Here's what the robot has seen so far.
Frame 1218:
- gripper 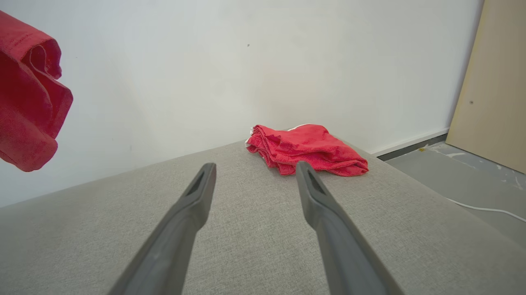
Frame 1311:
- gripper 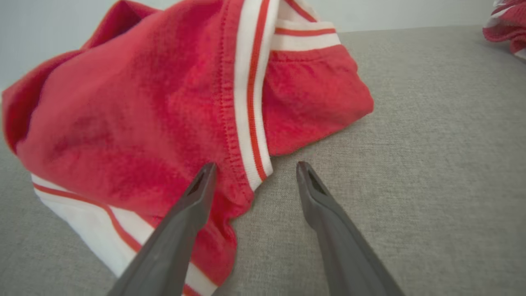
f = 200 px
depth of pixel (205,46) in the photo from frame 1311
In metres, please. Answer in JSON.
{"result_m": 0.088}
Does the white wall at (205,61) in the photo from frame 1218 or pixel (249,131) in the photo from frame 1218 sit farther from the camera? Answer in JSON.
{"result": "pixel (249,131) in the photo from frame 1218"}
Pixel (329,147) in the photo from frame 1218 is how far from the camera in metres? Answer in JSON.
{"result_m": 0.297}
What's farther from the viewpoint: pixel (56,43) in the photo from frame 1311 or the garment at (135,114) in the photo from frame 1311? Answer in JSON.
{"result": "pixel (56,43) in the photo from frame 1311"}
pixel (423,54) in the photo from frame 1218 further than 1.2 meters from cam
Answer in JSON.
{"result": false}
